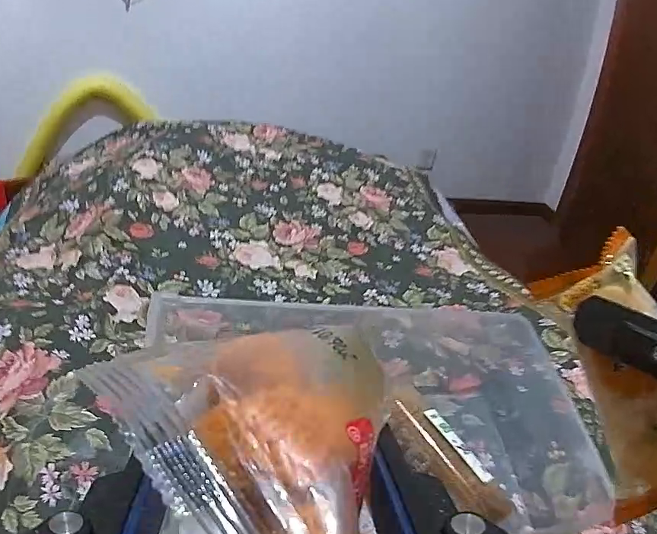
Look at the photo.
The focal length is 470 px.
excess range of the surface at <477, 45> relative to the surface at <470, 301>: 3.7 ft
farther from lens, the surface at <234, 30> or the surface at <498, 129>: The surface at <498, 129>
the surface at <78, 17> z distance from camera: 3.7 ft
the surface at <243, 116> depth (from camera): 5.0 ft
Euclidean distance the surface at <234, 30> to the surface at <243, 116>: 1.0 ft
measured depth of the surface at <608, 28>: 5.6 ft
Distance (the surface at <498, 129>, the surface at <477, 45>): 1.4 ft
